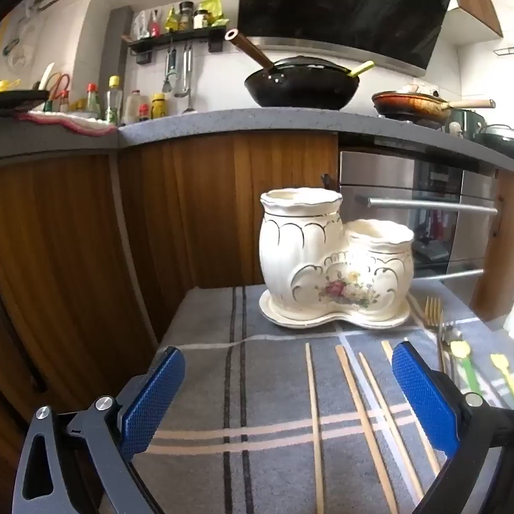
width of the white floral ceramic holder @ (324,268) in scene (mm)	162
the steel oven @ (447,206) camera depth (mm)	556
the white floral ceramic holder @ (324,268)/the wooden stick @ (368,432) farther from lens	white floral ceramic holder
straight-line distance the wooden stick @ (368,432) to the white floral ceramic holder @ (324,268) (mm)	158
